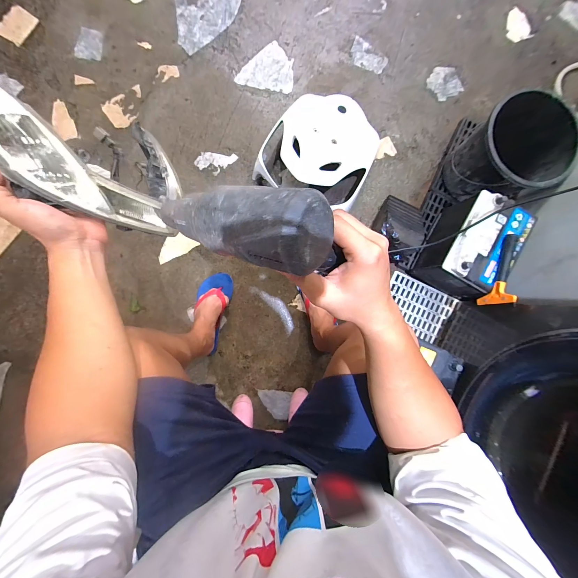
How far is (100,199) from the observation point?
0.335 metres

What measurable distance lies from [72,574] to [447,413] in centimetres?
38.6

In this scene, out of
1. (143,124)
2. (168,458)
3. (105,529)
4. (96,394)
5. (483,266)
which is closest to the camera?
(105,529)

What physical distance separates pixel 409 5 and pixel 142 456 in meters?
1.500

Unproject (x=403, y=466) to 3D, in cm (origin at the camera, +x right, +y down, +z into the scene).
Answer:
(14.6, 22.6, 30.9)

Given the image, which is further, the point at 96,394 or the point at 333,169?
the point at 333,169

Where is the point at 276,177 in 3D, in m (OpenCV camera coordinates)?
(-0.046, -0.398, 0.870)

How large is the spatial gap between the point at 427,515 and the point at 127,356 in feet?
1.303

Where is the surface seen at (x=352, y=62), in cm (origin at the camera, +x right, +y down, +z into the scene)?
(22.7, -80.6, 86.6)

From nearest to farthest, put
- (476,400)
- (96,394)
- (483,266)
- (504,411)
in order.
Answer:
(96,394) → (504,411) → (476,400) → (483,266)

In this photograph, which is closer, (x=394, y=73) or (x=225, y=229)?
(x=225, y=229)

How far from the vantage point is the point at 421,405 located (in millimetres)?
298

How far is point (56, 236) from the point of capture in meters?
0.302

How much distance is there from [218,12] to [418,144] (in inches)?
32.78

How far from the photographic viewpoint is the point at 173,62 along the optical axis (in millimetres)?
836

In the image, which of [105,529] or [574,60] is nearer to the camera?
[105,529]

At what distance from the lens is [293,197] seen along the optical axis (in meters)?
0.175

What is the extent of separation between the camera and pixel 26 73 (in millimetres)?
808

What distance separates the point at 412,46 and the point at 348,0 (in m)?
0.280

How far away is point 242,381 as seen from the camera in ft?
2.795

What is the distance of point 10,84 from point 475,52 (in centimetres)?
158.8

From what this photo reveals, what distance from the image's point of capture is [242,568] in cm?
21.6

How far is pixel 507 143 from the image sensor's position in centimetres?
75.1
